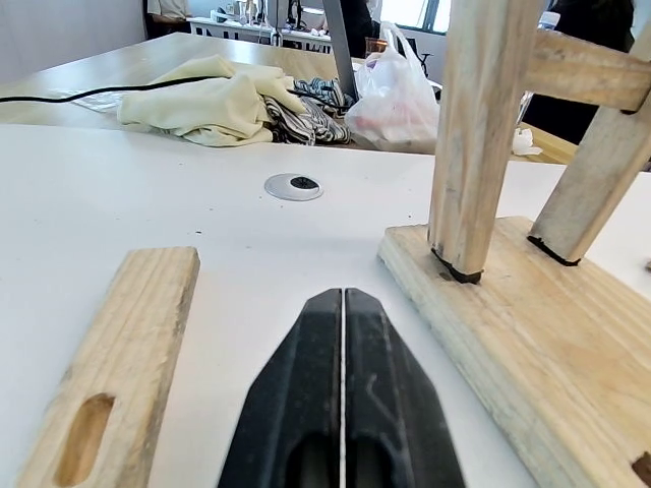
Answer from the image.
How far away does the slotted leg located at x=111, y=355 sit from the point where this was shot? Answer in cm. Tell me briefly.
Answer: The slotted leg located at x=111, y=355 is at a depth of 12.5 centimetres.
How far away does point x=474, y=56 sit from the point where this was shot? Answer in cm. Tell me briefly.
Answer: Point x=474, y=56 is at a depth of 12.6 centimetres.
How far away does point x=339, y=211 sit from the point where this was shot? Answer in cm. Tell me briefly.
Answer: Point x=339, y=211 is at a depth of 28.2 centimetres.
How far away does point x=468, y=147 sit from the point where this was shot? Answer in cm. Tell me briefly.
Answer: Point x=468, y=147 is at a depth of 14.4 centimetres.
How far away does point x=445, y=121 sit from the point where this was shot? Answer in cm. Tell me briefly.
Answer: Point x=445, y=121 is at a depth of 15.1 centimetres.
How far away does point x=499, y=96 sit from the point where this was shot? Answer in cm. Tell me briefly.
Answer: Point x=499, y=96 is at a depth of 12.7 centimetres.
